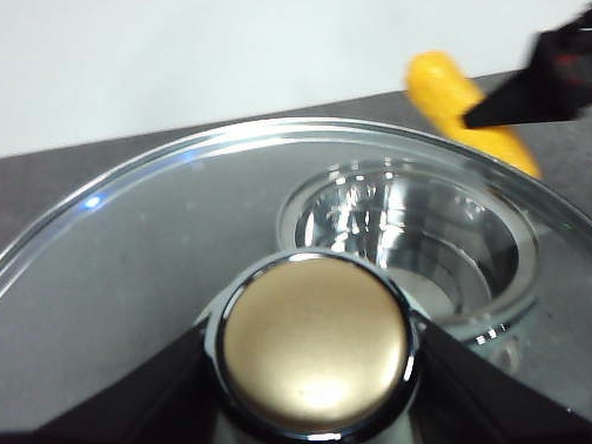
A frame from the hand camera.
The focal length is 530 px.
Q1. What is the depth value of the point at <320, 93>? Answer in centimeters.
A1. about 93.0 cm

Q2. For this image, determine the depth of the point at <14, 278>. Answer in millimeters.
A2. about 199 mm

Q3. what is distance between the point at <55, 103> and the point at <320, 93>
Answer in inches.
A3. about 16.5 in

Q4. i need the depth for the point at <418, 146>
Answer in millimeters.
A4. about 243 mm

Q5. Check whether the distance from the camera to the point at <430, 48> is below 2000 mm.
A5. yes

